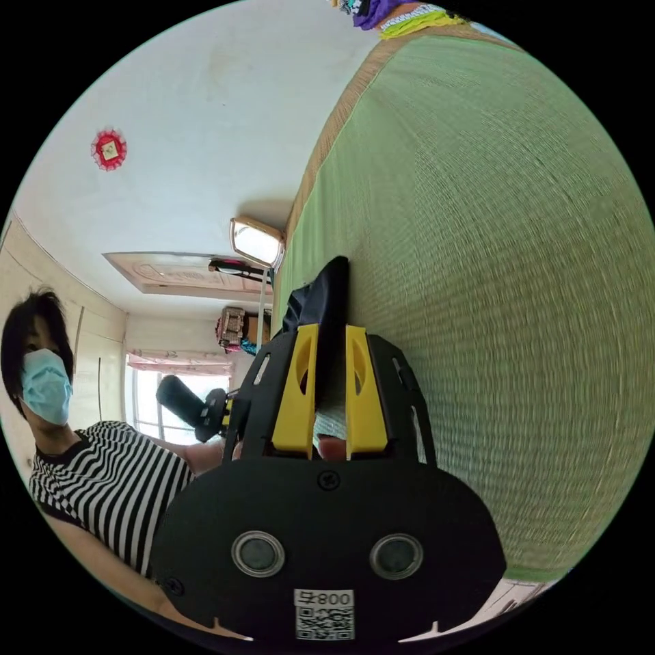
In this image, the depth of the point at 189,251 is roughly 104.1 centimeters.
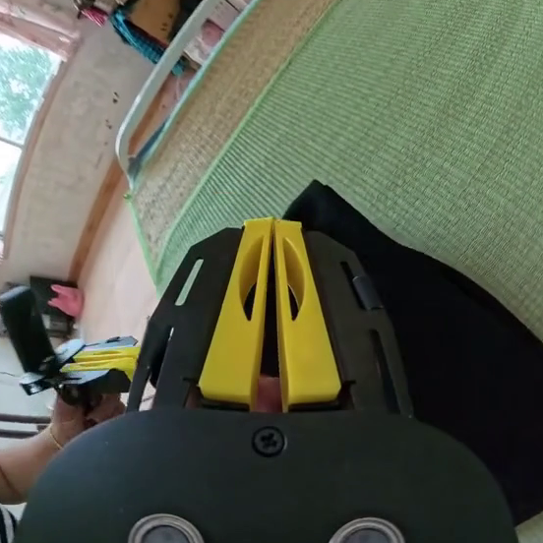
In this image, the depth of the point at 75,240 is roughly 231.3 centimeters.
